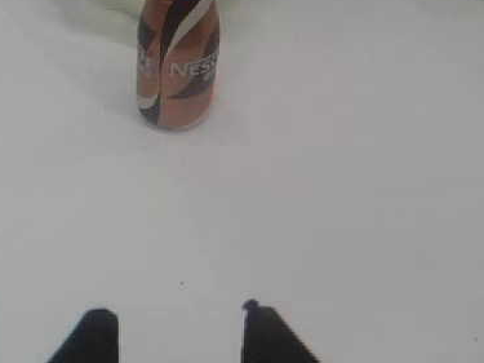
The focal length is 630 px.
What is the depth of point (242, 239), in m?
0.421
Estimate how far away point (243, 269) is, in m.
0.408
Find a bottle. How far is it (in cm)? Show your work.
Location: (177, 47)
Opposite edges: (143, 12), (217, 14)
Span in the image = √((217 − 143)² + (14 − 12)²) = 74 px
True span ≈ 4.9 cm
Depth = focal length × true span ÷ span in the image = 630 × 4.9 ÷ 74 = 41.7 cm
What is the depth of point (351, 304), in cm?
39.6
